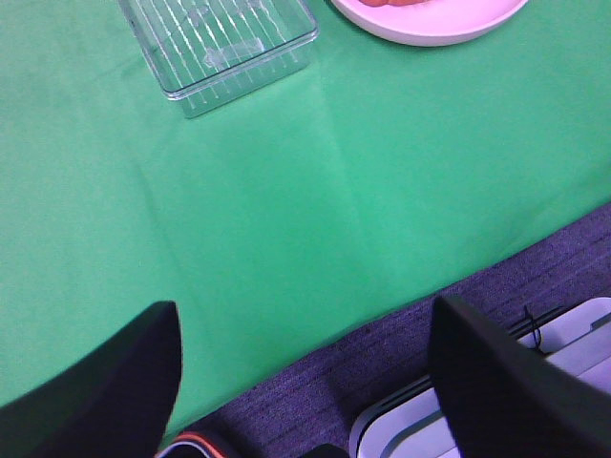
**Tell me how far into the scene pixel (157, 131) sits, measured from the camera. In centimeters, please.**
Approx. 40.0cm.

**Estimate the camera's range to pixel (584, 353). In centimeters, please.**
Approx. 52.8cm.

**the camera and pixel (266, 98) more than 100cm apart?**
Nope.

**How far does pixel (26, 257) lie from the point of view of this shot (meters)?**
Approx. 0.366m.

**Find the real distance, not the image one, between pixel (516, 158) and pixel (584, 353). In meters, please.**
Approx. 0.276m.

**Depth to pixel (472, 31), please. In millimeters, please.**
Approx. 399mm.

